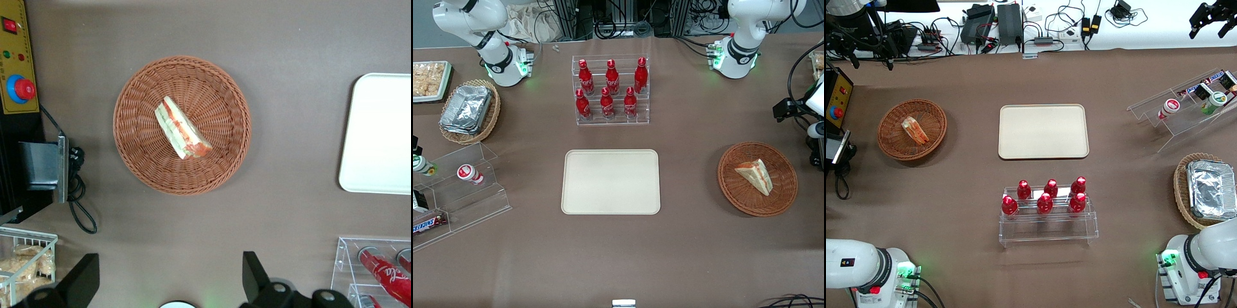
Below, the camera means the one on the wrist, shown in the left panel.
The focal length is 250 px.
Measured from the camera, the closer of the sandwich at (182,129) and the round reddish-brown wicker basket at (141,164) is the sandwich.
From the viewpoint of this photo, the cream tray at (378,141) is 0.552 metres away.
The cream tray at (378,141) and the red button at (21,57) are 0.789 metres apart.
